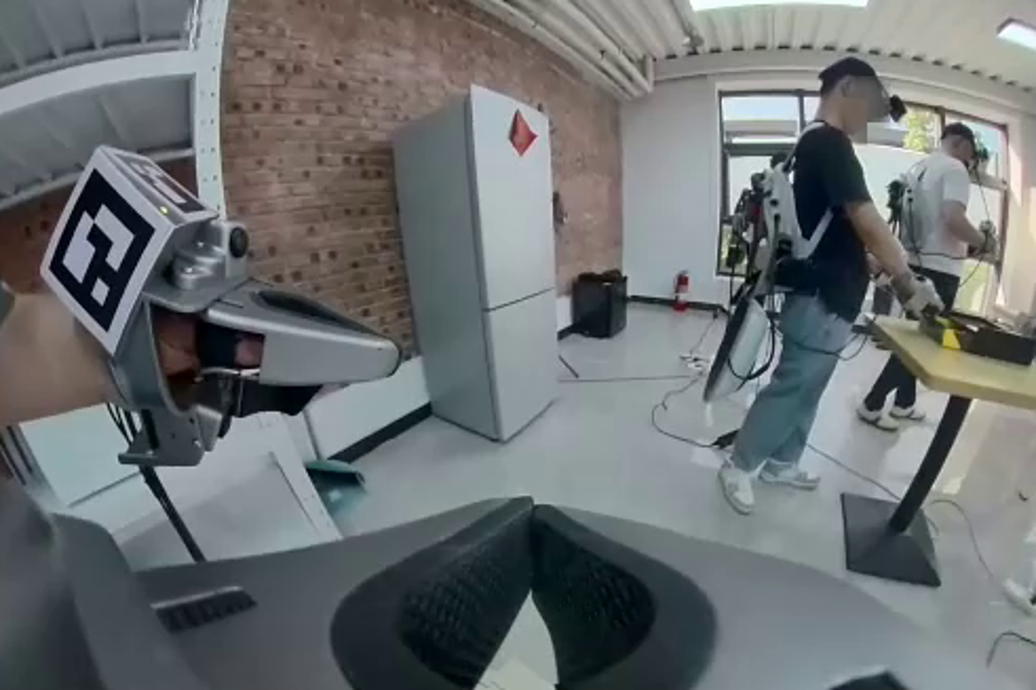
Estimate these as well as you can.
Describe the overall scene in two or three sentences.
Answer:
This is a bright indoor room with a brick wall, a tall two-door fridge and a pale, shiny floor with cables running across it. Two people in caps, with equipment on their backs, stand on the right near a table and the windows. Grey gripper parts fill the bottom of the view, and another gripper with a black-and-white marker cube is on the left.
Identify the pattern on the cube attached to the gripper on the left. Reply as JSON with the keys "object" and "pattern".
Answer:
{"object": "cube on the left gripper", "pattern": "black-and-white square fiducial marker"}
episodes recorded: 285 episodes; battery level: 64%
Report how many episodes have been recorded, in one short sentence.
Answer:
285 episodes have been recorded.
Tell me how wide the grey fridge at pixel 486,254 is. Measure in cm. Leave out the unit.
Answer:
70.3
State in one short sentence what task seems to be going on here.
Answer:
People wearing backpack gear seem to be handling objects, perhaps to record demonstrations with hand-held grippers.
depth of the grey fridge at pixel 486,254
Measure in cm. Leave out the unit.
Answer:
114.1
